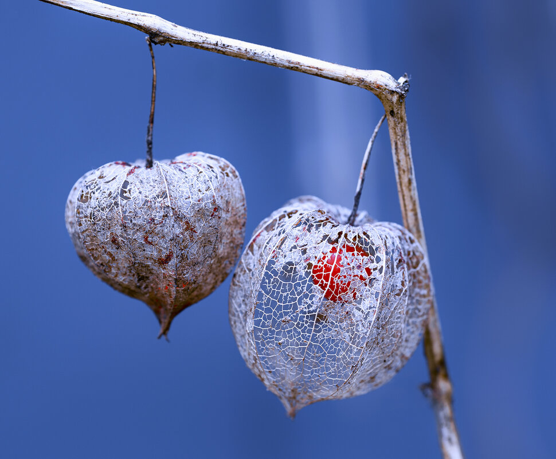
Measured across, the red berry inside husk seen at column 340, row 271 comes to 1.4 cm.
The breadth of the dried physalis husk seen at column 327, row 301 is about 4.5 cm.
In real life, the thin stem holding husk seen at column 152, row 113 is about 3.0 cm long.
